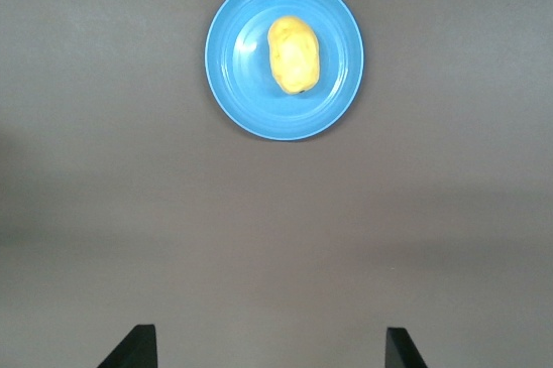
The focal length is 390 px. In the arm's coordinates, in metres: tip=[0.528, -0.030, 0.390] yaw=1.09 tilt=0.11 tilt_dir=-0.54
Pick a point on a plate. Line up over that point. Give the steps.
Plate: at (244, 87)
Spot straight below the gripper: (291, 174)
Gap right in the picture ≈ -0.060 m
Gap up in the picture ≈ 0.119 m
Picture right, in the arm's axes = (cos(yaw), sin(yaw)) = (cos(1.09), sin(1.09)) = (0.462, 0.887)
Picture up, in the arm's axes = (-sin(yaw), cos(yaw)) = (-0.887, 0.462)
Move = gap right × picture right + gap up × picture up = -0.060 × (0.462, 0.887) + 0.119 × (-0.887, 0.462) = (-0.133, 0.002) m
Goal = tip + move = (0.528, -0.030) + (-0.133, 0.002) = (0.395, -0.028) m
Length of the move = √((-0.133)² + 0.002²) = 0.133 m
Lined up before the move (within 0.02 m)? 0.133 ≥ 0.02, so no
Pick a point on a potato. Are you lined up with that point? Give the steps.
Potato: at (294, 56)
Spot straight below the gripper: (291, 174)
Gap right in the picture ≈ 0.006 m
Gap up in the picture ≈ 0.151 m
Picture right, in the arm's axes = (cos(yaw), sin(yaw)) = (cos(1.09), sin(1.09)) = (0.462, 0.887)
Picture up, in the arm's axes = (-sin(yaw), cos(yaw)) = (-0.887, 0.462)
Move = gap right × picture right + gap up × picture up = 0.006 × (0.462, 0.887) + 0.151 × (-0.887, 0.462) = (-0.131, 0.075) m
Goal = tip + move = (0.528, -0.030) + (-0.131, 0.075) = (0.397, 0.045) m
Length of the move = √((-0.131)² + 0.075²) = 0.151 m
Lined up (within 0.02 m)? 0.151 ≥ 0.02, so no
